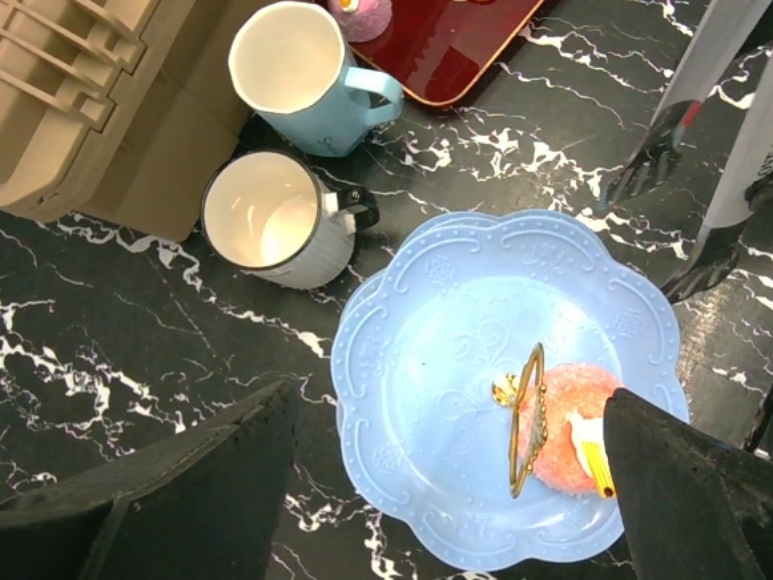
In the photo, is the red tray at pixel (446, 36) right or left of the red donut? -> left
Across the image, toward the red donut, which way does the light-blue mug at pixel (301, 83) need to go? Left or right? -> right
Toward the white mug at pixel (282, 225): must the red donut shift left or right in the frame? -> left
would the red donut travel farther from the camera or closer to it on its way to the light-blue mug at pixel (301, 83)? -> farther
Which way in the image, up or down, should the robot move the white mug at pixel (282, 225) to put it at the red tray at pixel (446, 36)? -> up
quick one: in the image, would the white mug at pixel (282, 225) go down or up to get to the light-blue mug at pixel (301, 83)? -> up
